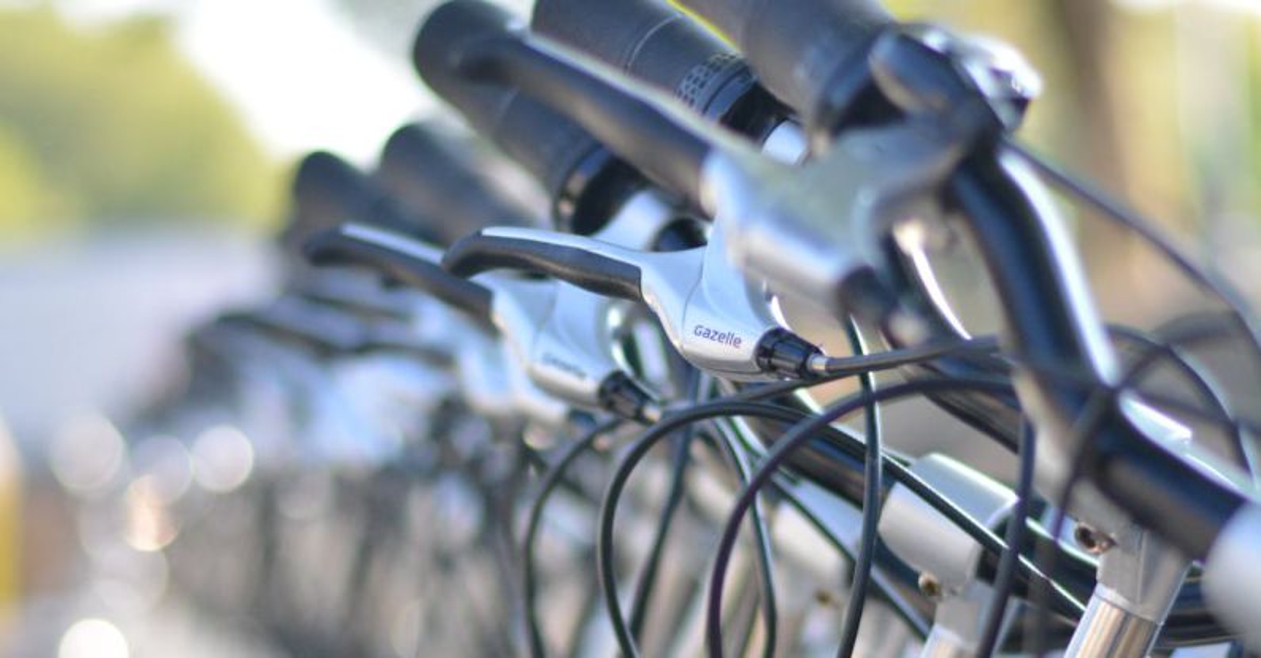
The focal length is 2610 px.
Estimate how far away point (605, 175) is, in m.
0.997
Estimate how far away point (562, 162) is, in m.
1.005
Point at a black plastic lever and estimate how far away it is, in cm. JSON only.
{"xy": [544, 263], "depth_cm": 94.5}
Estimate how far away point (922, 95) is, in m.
0.730
